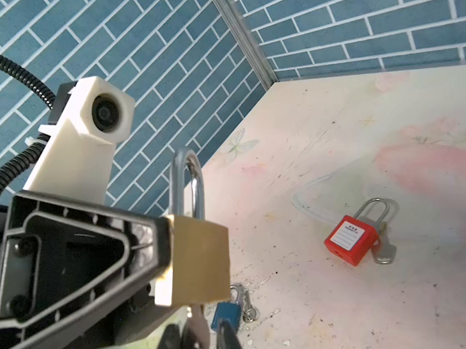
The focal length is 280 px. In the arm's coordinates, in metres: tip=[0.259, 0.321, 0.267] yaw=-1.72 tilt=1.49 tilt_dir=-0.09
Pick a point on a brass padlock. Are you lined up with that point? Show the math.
Brass padlock: pixel (194, 283)
Going straight down, the gripper lands at: (191, 337)
Error right in the image ≈ 0.007 m
Error up in the image ≈ 0.011 m
Image right, in the arm's axes = (cos(yaw), sin(yaw)) = (cos(-1.72), sin(-1.72)) = (-0.149, -0.989)
Image up, in the arm's axes = (-sin(yaw), cos(yaw)) = (0.989, -0.149)
Move = error right × image right + error up × image up = 0.007 × (-0.149, -0.989) + 0.011 × (0.989, -0.149) = (0.010, -0.009) m
New position = tip + move = (0.259, 0.321) + (0.010, -0.009) = (0.269, 0.312) m
Length of the move = √(0.010² + (-0.009)²) = 0.013 m
Lined up (within 0.02 m)? 0.013 < 0.02, so yes
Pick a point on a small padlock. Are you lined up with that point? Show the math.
Small padlock: pixel (354, 236)
Going straight down, the gripper lands at: (191, 337)
Error right in the image ≈ 0.073 m
Error up in the image ≈ 0.190 m
Image right, in the arm's axes = (cos(yaw), sin(yaw)) = (cos(-1.72), sin(-1.72)) = (-0.149, -0.989)
Image up, in the arm's axes = (-sin(yaw), cos(yaw)) = (0.989, -0.149)
Move = error right × image right + error up × image up = 0.073 × (-0.149, -0.989) + 0.190 × (0.989, -0.149) = (0.177, -0.101) m
New position = tip + move = (0.259, 0.321) + (0.177, -0.101) = (0.436, 0.220) m
Length of the move = √(0.177² + (-0.101)²) = 0.204 m
Lined up (within 0.02 m)? 0.204 ≥ 0.02, so no
